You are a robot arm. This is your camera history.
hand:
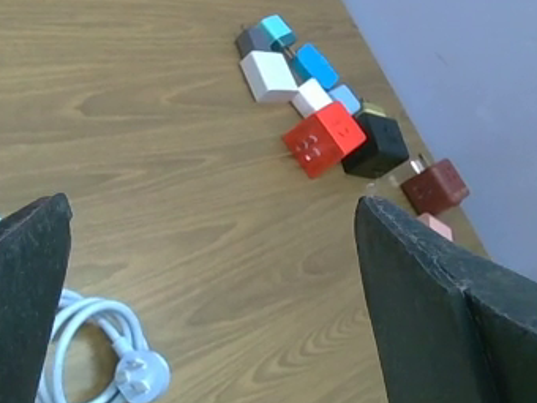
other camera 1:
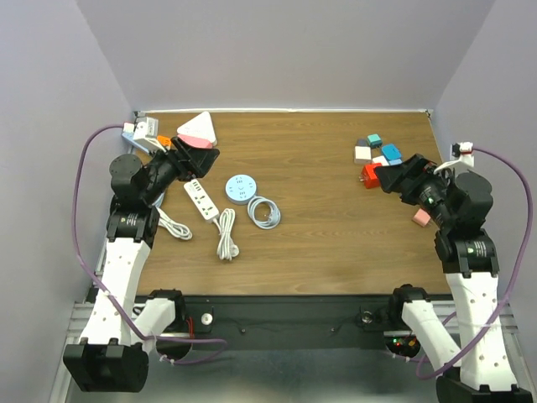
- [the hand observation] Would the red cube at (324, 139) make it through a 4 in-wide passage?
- Yep
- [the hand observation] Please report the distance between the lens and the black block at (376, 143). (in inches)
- About 28.5 in
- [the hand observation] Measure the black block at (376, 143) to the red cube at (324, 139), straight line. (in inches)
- About 3.1 in
